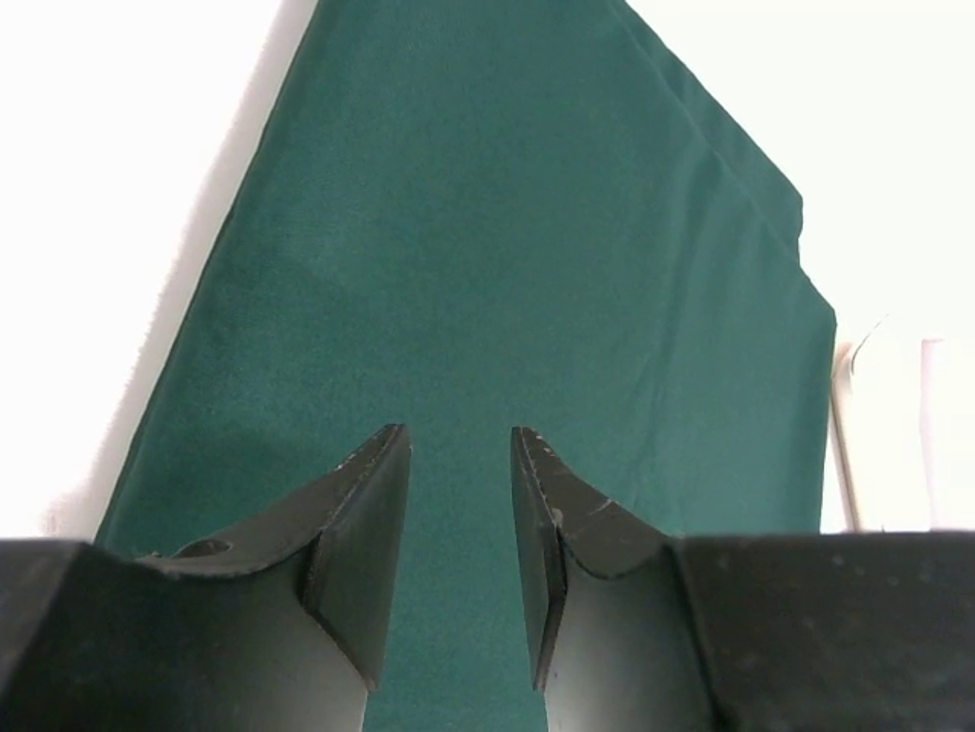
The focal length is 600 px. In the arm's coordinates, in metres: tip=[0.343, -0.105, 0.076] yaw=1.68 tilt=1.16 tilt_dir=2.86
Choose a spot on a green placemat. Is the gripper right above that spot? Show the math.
Green placemat: at (505, 229)
Going straight down, the gripper lands at: (349, 442)
Gap right in the picture ≈ 0.070 m
Gap up in the picture ≈ 0.090 m
Picture right, in the arm's axes = (cos(yaw), sin(yaw)) = (cos(1.68), sin(1.68)) = (-0.109, 0.994)
Picture up, in the arm's axes = (-sin(yaw), cos(yaw)) = (-0.994, -0.109)
Move = gap right · picture right + gap up · picture up = 0.070 · (-0.109, 0.994) + 0.090 · (-0.994, -0.109) = (-0.097, 0.060) m
Goal = tip + move = (0.343, -0.105) + (-0.097, 0.060) = (0.246, -0.045) m
Distance to move = √((-0.097)² + 0.060²) = 0.114 m
Lined up (within 0.02 m)? 0.114 ≥ 0.02, so no
